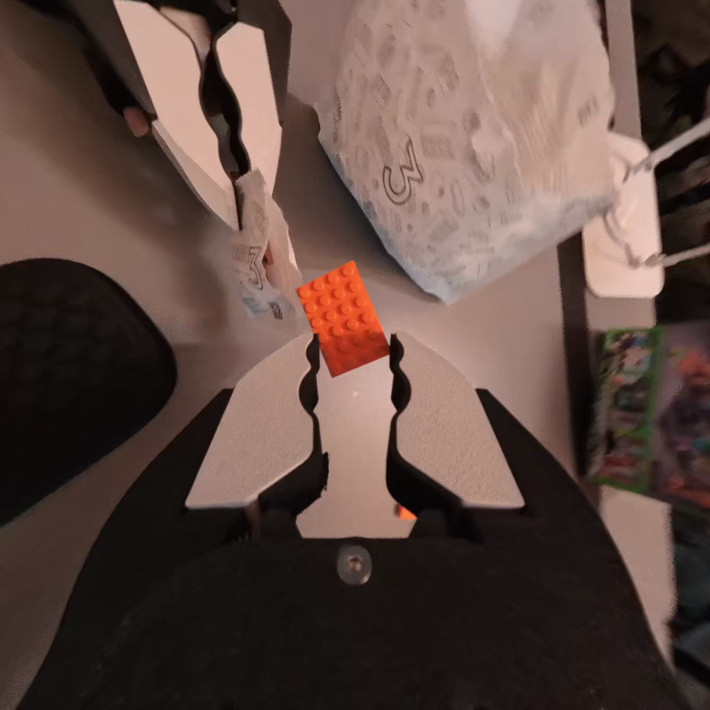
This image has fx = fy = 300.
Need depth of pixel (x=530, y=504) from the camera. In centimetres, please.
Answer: Close to 6.2 cm.
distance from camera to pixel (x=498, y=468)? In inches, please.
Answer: Depth: 2.7 in.
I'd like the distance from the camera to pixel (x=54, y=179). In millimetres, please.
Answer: 201 mm or so.
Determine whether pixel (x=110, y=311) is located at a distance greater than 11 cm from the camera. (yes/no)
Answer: Yes
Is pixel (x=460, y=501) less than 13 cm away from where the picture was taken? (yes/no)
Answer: Yes
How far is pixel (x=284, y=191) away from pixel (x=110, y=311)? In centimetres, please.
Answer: The distance is about 16.2 cm.
